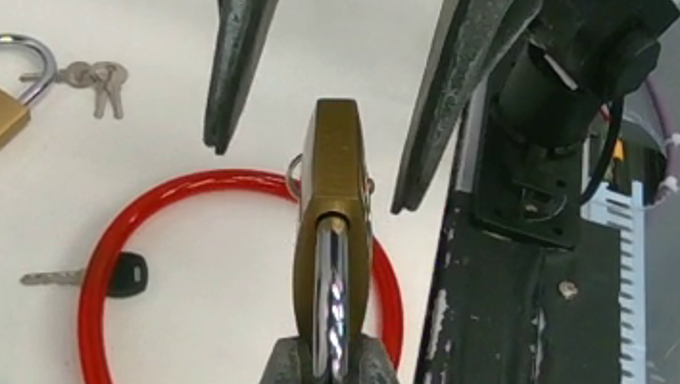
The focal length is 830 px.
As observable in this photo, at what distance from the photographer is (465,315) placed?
1.548 ft

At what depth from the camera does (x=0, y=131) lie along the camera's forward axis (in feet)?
1.515

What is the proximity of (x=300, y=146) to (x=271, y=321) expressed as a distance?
12.8 centimetres

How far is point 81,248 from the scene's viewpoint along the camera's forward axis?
1.461 ft

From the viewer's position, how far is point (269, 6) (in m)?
0.165

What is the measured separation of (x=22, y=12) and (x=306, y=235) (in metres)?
0.473

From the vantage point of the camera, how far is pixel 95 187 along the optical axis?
470 mm

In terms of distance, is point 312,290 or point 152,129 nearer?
point 312,290

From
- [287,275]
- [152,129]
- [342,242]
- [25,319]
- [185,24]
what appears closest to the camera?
[342,242]

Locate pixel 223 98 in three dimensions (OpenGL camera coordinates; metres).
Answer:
(-0.023, 0.018, -0.165)

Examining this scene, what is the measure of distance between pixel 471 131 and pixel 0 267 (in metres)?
0.306

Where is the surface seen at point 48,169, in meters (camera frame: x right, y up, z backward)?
(-0.164, 0.012, -0.471)

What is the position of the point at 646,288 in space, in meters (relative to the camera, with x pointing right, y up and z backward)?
(0.191, -0.061, -0.514)

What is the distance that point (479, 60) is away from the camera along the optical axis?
0.533 ft

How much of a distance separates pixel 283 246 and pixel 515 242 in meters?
0.146

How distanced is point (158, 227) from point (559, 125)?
0.257 meters

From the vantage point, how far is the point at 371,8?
2.048 ft

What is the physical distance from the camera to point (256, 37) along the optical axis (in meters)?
0.163

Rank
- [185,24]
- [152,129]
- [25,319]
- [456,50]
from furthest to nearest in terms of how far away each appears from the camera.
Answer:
[185,24], [152,129], [25,319], [456,50]

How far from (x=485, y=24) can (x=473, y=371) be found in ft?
1.050

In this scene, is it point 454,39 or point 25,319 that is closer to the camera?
point 454,39

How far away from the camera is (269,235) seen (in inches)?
18.79

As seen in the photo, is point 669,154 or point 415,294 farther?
point 669,154
